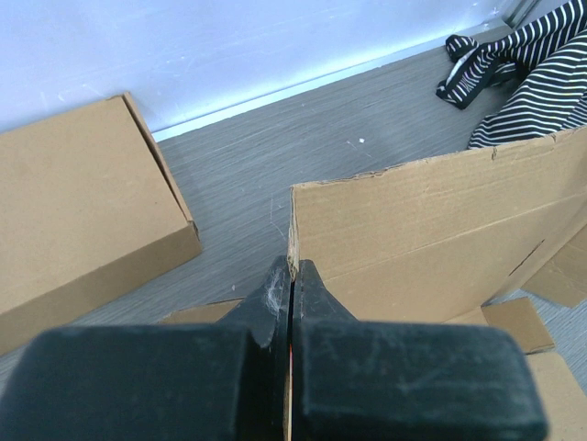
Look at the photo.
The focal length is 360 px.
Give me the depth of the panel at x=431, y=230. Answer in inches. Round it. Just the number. 8
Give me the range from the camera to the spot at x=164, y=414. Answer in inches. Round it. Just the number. 1
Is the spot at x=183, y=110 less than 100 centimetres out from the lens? yes
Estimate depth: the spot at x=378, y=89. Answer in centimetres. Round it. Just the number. 53
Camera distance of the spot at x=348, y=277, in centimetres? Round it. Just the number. 21
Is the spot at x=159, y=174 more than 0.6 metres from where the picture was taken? no
